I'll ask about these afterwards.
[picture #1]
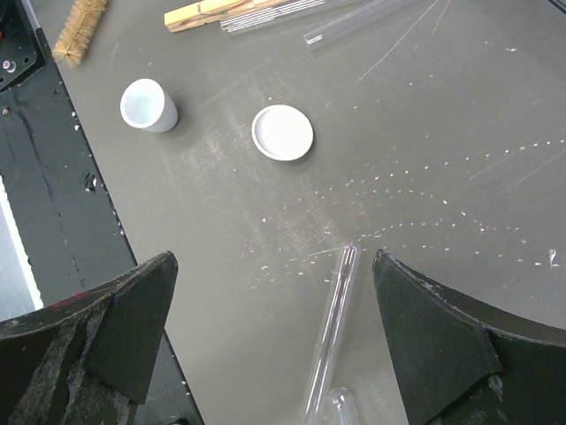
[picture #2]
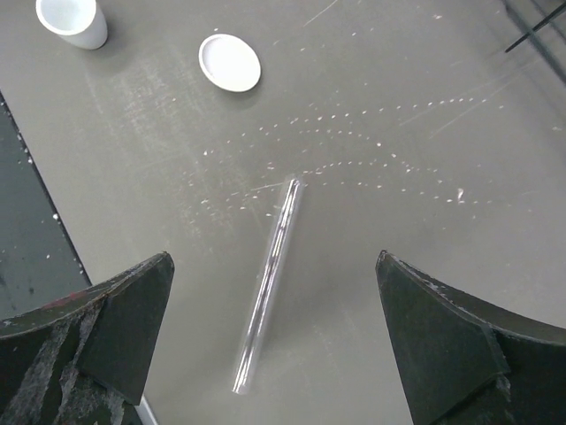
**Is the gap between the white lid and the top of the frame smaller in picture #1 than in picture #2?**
No.

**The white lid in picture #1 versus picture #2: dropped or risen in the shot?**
Dropped.

